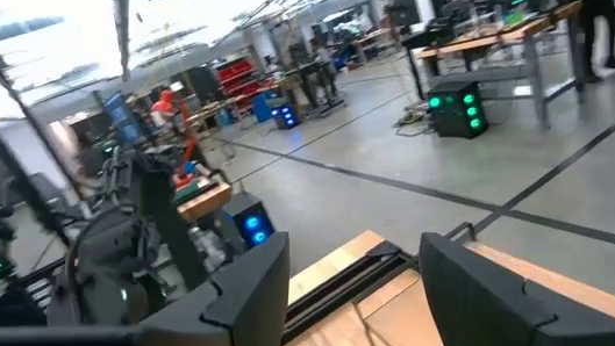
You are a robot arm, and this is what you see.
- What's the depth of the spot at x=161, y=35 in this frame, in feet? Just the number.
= 17.3
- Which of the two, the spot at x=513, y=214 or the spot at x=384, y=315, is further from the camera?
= spot at x=513, y=214
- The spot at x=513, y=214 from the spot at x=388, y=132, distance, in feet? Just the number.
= 7.8
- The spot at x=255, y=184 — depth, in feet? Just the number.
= 15.2
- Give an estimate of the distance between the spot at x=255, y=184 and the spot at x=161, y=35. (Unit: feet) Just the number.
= 8.3
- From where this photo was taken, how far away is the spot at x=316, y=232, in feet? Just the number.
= 9.6
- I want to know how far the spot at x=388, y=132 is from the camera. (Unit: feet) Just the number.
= 14.6
